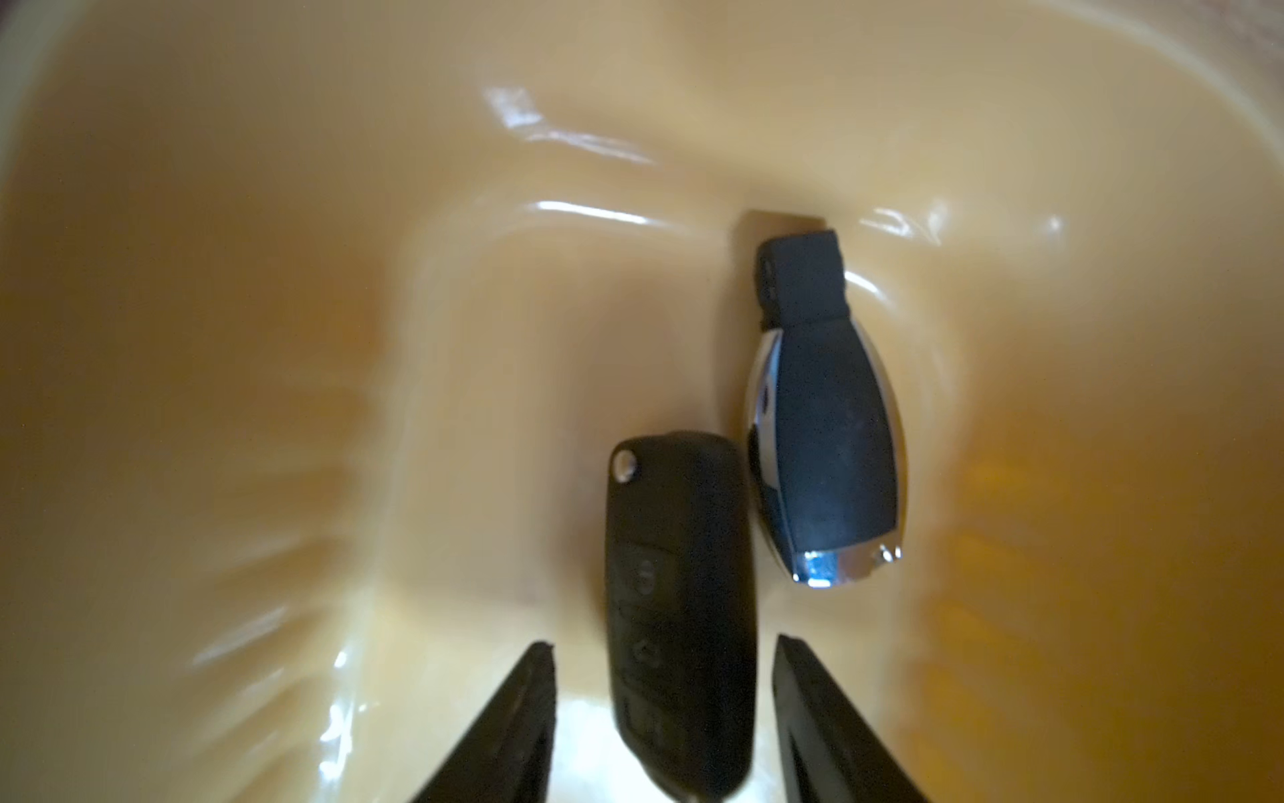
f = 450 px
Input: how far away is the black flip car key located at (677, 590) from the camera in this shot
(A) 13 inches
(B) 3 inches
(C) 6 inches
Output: B
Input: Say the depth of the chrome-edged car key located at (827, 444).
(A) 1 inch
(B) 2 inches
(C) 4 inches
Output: C
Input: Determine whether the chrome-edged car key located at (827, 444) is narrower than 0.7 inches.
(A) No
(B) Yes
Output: A
